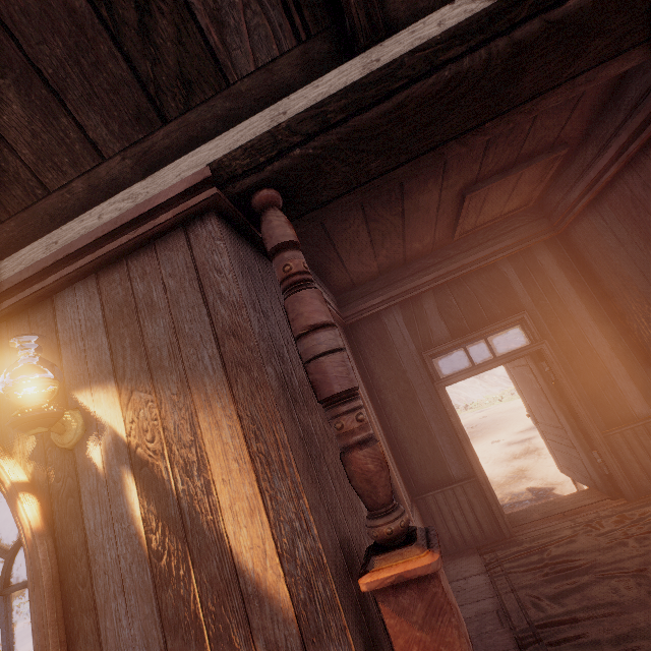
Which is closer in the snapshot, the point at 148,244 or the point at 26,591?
the point at 148,244

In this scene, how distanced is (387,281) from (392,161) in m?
3.50

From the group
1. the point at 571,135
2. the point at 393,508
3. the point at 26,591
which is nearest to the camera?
the point at 393,508

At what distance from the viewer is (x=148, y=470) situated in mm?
1771

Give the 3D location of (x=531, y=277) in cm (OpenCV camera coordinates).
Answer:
(328, -77, 519)

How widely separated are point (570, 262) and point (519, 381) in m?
2.28

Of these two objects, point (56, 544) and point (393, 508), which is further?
point (56, 544)

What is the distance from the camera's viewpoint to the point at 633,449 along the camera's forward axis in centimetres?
442

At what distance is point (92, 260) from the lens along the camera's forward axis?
2.05m

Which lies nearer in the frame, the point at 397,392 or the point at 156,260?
the point at 156,260

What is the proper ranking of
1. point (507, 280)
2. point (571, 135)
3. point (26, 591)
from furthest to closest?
point (26, 591), point (507, 280), point (571, 135)

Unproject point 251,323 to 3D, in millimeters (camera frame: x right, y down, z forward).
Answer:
(-409, -8, 1807)

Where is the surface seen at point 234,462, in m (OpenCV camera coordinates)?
(-0.46, 0.70, 1.66)

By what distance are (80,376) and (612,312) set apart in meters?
6.43

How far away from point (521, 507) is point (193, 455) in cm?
848

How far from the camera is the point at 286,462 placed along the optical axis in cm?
159

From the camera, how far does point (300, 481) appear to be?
5.12ft

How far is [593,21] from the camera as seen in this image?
1813 millimetres

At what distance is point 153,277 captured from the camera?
79.4 inches

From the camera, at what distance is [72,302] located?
214 cm

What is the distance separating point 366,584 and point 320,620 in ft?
0.90

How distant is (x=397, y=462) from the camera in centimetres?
516

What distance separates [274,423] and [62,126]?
233cm
